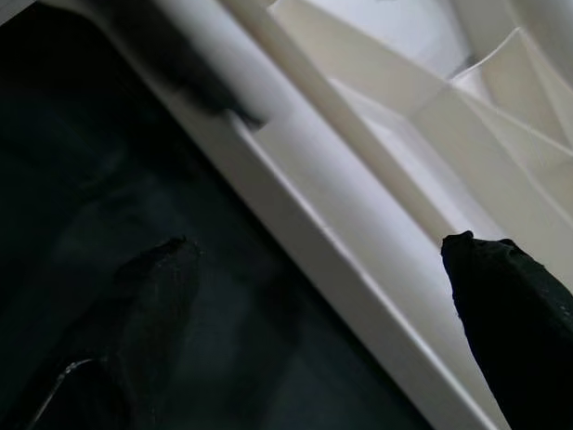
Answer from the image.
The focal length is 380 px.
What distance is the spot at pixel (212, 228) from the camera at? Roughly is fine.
approximately 6 in

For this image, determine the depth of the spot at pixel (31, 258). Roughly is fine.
approximately 5 in

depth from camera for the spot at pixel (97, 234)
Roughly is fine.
approximately 5 in

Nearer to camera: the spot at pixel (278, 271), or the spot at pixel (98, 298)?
the spot at pixel (98, 298)

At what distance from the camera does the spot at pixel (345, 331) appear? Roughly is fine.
approximately 6 in

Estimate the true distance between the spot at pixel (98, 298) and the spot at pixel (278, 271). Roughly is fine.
approximately 4 in

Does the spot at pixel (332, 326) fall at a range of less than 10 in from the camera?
yes

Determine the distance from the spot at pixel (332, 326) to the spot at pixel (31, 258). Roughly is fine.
approximately 5 in

